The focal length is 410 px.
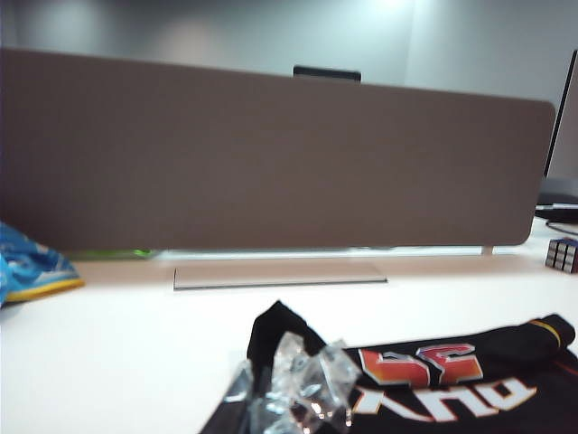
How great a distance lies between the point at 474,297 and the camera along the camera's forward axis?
69.7 centimetres

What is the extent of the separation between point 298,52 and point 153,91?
60.36 inches

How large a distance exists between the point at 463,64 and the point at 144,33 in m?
1.526

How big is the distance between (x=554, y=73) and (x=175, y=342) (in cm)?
224.8

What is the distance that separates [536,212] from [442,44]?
3.337 ft

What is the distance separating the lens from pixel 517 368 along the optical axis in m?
0.470

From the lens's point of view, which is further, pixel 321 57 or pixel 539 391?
pixel 321 57

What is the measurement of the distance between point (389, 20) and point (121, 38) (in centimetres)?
130.5

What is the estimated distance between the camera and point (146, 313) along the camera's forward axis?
564 millimetres

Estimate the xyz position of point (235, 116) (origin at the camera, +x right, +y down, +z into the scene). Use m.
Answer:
(-0.106, -0.176, 0.710)

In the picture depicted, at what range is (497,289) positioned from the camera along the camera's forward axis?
2.435 ft

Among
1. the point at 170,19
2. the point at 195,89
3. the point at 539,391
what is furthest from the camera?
the point at 170,19

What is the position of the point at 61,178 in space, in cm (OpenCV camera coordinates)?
(-38.2, -6.4, 67.1)

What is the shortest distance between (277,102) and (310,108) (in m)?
0.061

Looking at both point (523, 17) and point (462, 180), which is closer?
point (462, 180)

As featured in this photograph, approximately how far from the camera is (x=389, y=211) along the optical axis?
2.746 feet

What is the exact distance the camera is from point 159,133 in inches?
27.08

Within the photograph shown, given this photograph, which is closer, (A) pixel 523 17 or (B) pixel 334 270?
(B) pixel 334 270

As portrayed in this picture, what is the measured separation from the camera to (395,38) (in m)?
2.118

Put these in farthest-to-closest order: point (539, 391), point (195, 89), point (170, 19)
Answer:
point (170, 19), point (195, 89), point (539, 391)

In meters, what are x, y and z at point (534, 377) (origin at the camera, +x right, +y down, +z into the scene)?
(0.270, 0.181, 0.468)

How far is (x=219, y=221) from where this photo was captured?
0.757 metres

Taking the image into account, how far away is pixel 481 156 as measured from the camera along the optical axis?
0.857 metres
